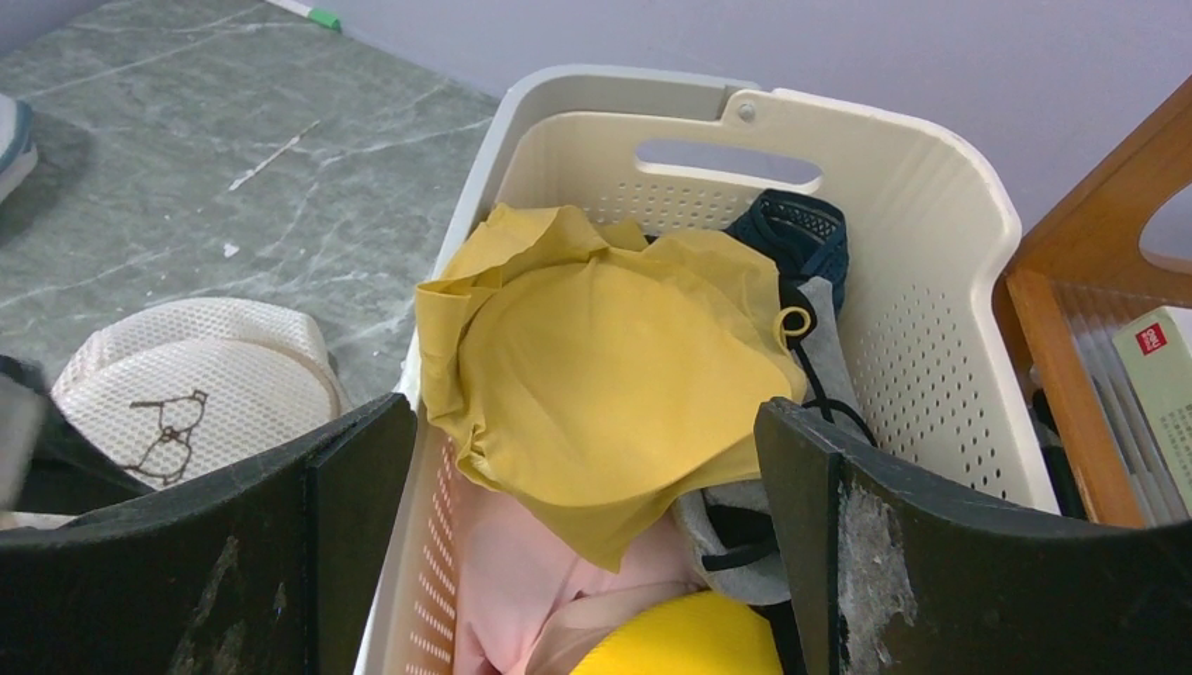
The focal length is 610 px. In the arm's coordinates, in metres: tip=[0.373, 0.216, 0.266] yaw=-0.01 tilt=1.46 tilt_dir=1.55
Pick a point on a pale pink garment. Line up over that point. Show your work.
Pale pink garment: at (523, 573)
Where the gripper would land: (566, 504)
Gap right in the image ≈ -0.013 m
Gap up in the image ≈ -0.010 m
Image right, in the arm's axes = (cos(yaw), sin(yaw)) = (cos(-0.01), sin(-0.01)) = (1.000, -0.010)
Image up, in the arm's axes = (-sin(yaw), cos(yaw)) = (0.010, 1.000)
Move = gap right × image right + gap up × image up = -0.013 × (1.000, -0.010) + (-0.010) × (0.010, 1.000) = (-0.013, -0.010) m
Target = tip + move = (0.373, 0.216) + (-0.013, -0.010) = (0.360, 0.206) m
Distance to move = √((-0.013)² + (-0.010)²) = 0.016 m
Lined up before moving (within 0.02 m)? 0.016 < 0.02, so yes
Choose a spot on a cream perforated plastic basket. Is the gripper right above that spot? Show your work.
Cream perforated plastic basket: at (912, 186)
Where the gripper would land: (566, 504)
Gap right in the image ≈ 0.193 m
Gap up in the image ≈ 0.200 m
Image right, in the arm's axes = (cos(yaw), sin(yaw)) = (cos(-0.01), sin(-0.01)) = (1.000, -0.010)
Image up, in the arm's axes = (-sin(yaw), cos(yaw)) = (0.010, 1.000)
Move = gap right × image right + gap up × image up = 0.193 × (1.000, -0.010) + 0.200 × (0.010, 1.000) = (0.195, 0.198) m
Target = tip + move = (0.373, 0.216) + (0.195, 0.198) = (0.568, 0.414) m
Distance to move = √(0.195² + 0.198²) = 0.278 m
Lined up (within 0.02 m)? 0.278 ≥ 0.02, so no
